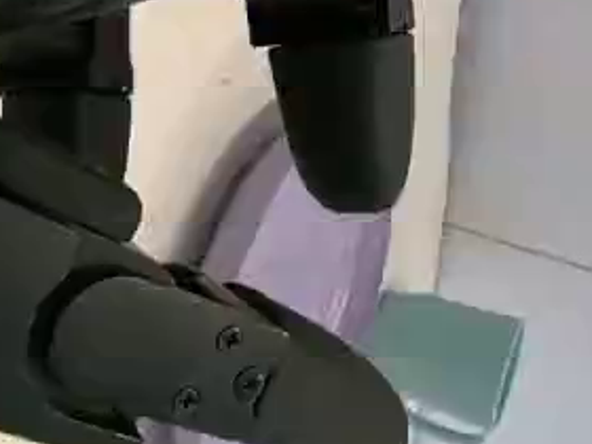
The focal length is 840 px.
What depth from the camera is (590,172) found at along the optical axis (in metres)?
0.624

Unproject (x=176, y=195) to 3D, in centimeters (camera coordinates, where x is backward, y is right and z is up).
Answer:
(-30.7, -4.4, 1.0)

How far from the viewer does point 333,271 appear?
18.07 inches

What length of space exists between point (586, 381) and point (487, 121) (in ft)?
0.786

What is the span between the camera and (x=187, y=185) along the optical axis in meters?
0.313

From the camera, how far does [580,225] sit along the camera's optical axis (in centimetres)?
64.9

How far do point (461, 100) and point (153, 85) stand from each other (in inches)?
16.78

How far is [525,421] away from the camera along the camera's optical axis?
771mm

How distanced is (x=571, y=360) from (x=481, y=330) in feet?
0.619

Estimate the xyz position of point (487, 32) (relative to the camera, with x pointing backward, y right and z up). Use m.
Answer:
(-0.620, 0.144, 0.143)

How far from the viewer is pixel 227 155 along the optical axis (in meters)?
0.337

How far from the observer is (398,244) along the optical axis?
612mm

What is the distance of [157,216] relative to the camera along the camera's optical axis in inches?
11.77

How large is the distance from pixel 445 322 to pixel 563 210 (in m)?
0.154

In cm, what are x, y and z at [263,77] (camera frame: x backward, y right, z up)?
(-34.8, -1.4, 6.1)

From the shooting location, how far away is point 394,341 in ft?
1.903
